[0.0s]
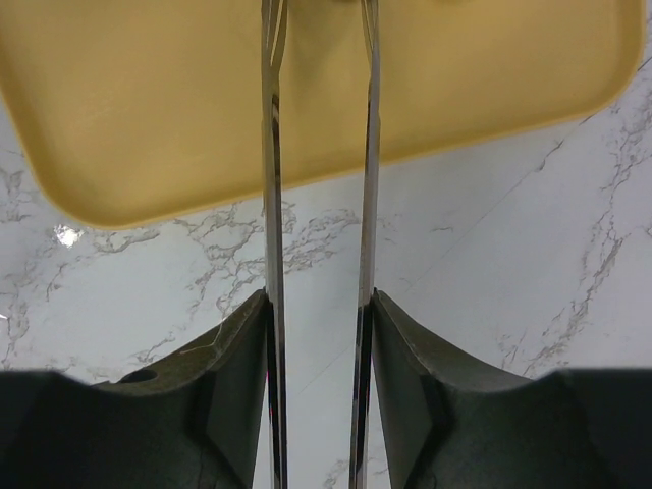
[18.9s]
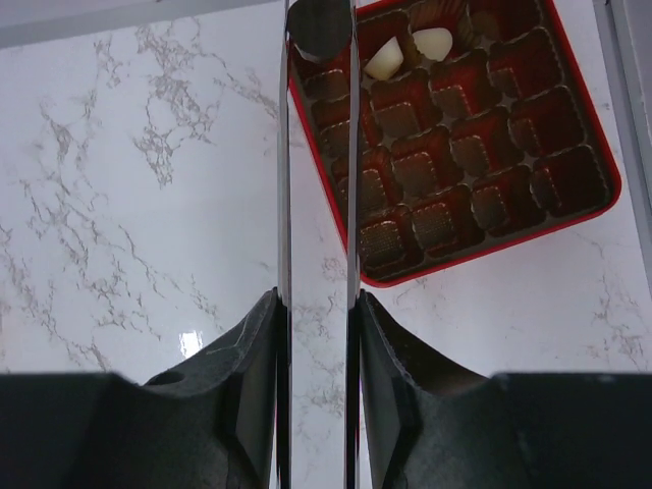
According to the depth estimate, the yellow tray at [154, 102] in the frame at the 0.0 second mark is 8 in from the camera.
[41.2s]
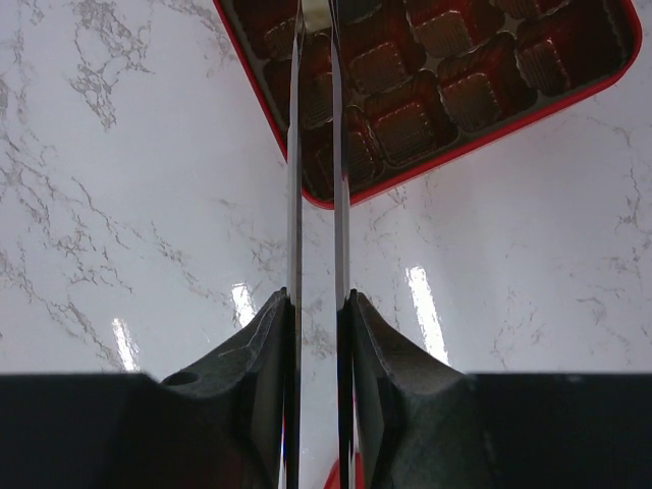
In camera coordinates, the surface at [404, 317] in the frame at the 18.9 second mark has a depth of 12 in.
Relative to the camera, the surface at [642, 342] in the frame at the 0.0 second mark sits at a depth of 10 in.
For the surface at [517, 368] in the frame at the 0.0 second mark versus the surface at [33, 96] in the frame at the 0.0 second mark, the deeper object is the surface at [517, 368] in the frame at the 0.0 second mark.
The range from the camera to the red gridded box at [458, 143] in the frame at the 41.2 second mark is 8 in.
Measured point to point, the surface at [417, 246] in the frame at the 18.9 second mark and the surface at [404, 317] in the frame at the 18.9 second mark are 3 in apart.
